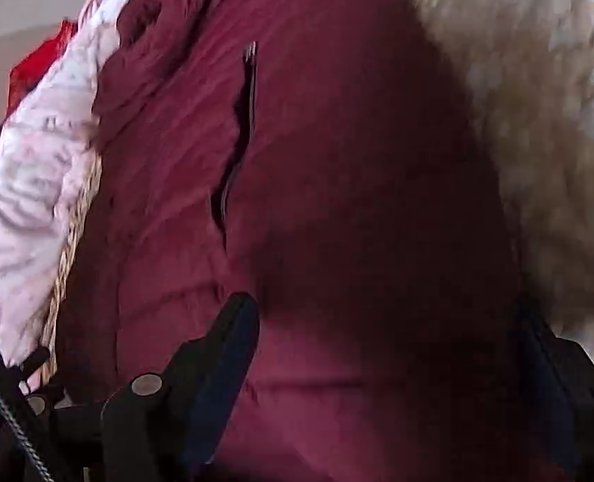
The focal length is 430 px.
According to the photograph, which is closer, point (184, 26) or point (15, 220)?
point (184, 26)

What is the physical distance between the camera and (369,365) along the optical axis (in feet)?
0.40

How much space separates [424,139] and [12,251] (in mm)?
913

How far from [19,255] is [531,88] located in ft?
3.12

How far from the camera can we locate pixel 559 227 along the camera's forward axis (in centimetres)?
10.7

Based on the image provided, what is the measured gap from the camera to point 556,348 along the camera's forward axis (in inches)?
3.14

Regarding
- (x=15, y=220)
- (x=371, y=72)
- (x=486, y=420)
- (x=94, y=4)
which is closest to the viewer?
(x=486, y=420)

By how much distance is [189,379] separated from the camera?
8.5 centimetres

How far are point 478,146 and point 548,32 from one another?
47mm

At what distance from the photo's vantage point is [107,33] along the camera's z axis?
3.087 ft

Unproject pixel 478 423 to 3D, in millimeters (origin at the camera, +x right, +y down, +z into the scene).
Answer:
(45, 50, 98)

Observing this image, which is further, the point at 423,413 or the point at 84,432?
the point at 423,413

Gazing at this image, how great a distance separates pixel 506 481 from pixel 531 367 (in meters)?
0.03

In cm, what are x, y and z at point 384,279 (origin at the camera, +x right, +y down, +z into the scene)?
(2.6, 1.2, 12.7)

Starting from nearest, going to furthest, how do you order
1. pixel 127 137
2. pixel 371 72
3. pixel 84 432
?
pixel 84 432
pixel 371 72
pixel 127 137

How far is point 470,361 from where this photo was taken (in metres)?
0.10

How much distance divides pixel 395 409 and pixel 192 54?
340 millimetres

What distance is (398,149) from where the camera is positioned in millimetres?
140

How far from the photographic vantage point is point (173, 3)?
0.34 metres

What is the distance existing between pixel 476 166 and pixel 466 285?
38 millimetres

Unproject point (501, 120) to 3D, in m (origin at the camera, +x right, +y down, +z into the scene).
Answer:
(0.067, -0.039, 0.125)

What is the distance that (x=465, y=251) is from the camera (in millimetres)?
116

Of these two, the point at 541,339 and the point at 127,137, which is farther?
the point at 127,137
